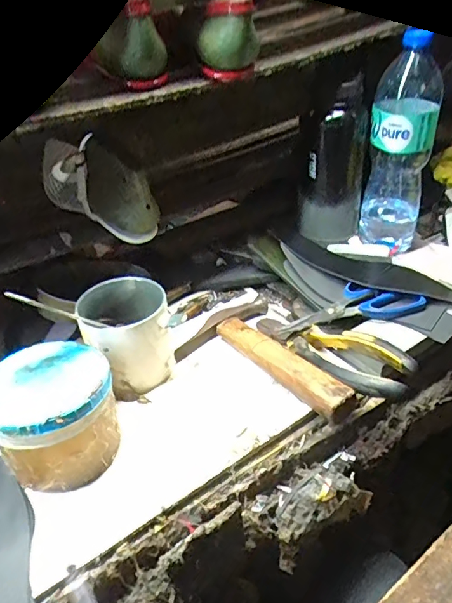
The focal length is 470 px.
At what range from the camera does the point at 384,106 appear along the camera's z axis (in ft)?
1.910

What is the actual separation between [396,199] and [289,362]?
0.335 meters

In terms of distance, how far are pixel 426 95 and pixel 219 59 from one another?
28.6cm

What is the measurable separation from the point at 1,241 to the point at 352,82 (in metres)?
0.503

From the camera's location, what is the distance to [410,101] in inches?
22.57

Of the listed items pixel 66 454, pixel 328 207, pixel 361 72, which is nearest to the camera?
pixel 66 454

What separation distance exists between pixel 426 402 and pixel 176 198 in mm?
590

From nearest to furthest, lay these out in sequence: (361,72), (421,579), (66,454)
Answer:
1. (66,454)
2. (421,579)
3. (361,72)

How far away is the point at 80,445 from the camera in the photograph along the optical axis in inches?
14.86

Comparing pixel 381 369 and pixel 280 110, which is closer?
pixel 381 369

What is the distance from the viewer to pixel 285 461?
0.436m

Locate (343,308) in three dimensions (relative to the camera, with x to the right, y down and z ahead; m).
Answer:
(0.132, 0.008, 0.528)

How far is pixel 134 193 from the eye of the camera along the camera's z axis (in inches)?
20.30

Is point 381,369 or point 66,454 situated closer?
point 66,454

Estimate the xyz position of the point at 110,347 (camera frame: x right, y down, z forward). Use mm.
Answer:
(-110, 44, 449)

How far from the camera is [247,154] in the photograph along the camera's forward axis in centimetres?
77.4

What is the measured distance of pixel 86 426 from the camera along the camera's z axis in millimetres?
372

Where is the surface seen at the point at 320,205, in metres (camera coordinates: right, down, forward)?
(0.131, -0.133, 0.649)

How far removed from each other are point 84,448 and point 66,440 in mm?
17

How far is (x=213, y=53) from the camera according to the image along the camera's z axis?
451 mm

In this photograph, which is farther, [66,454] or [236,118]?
[236,118]

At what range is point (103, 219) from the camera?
553mm

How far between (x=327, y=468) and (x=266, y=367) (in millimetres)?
113
